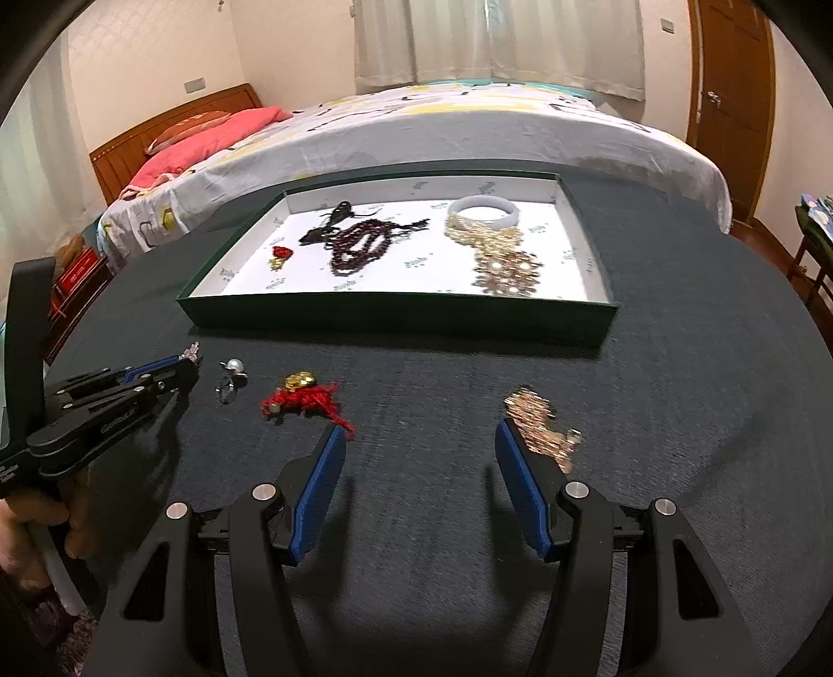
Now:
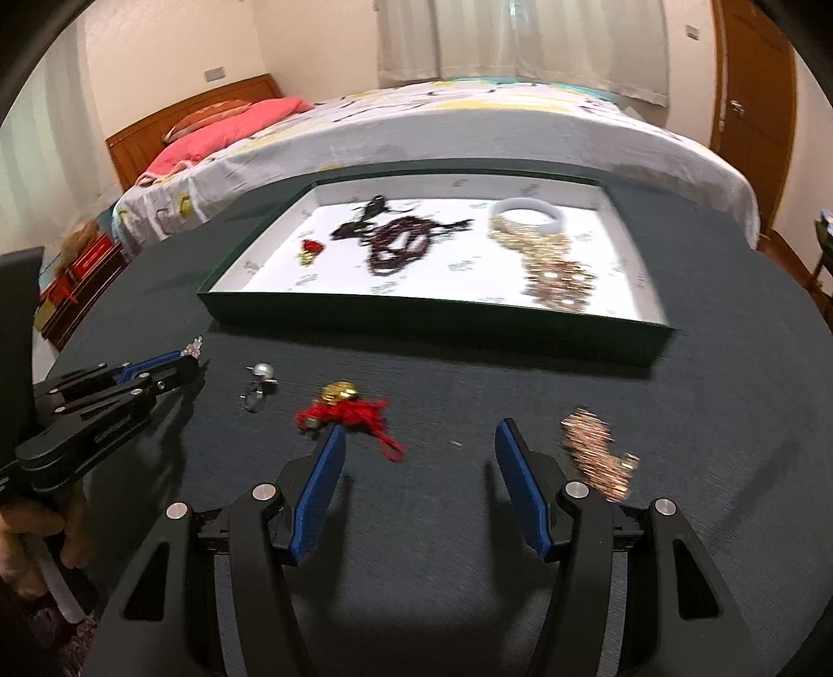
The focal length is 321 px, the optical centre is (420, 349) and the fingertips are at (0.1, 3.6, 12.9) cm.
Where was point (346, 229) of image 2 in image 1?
[313, 235]
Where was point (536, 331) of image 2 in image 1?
[483, 318]
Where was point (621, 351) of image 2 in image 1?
[567, 332]
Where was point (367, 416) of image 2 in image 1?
[322, 400]
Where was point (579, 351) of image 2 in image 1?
[523, 334]
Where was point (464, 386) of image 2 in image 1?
[415, 371]
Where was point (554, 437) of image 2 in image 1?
[496, 415]
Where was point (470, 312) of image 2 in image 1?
[422, 303]
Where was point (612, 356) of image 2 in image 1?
[557, 338]
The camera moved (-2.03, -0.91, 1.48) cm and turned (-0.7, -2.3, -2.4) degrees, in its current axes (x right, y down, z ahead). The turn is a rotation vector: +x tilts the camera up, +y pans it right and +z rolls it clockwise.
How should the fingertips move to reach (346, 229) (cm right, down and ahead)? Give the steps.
Same point in image 1: (313, 235)
Lens distortion: too large to triangulate
Estimated depth ≈ 27.7 cm
Right of the camera ≈ -6.9 cm
Down from the camera ≈ -11.1 cm
Offset = (right, down, depth) − fingertips = (-6.9, -11.1, 27.7) − (0.1, 3.6, 12.9) = (-7.0, -14.7, 14.8) cm
Between the fingers? no
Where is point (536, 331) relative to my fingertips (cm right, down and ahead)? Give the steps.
Same point in image 1: (483, 318)
Lens distortion: too large to triangulate
Estimated depth ≈ 15.4 cm
Right of the camera ≈ 5.9 cm
Down from the camera ≈ -0.9 cm
Offset = (right, down, depth) − fingertips = (5.9, -0.9, 15.4) − (0.1, 3.6, 12.9) = (5.8, -4.5, 2.5) cm
Between the fingers? no
